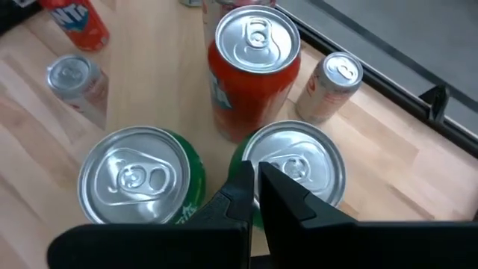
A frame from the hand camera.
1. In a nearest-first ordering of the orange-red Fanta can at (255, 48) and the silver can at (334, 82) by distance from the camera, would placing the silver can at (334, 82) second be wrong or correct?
Correct
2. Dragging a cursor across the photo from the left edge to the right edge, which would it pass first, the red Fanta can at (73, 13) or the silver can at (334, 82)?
The red Fanta can
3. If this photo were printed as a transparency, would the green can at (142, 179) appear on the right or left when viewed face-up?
Left
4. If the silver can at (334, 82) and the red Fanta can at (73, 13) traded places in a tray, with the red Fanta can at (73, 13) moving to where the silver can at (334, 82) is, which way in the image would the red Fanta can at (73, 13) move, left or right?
Right
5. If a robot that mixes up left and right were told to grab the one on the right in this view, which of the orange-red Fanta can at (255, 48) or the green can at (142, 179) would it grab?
The green can
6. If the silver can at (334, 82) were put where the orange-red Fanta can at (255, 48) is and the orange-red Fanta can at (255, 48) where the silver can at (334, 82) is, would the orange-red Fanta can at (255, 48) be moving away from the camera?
Yes
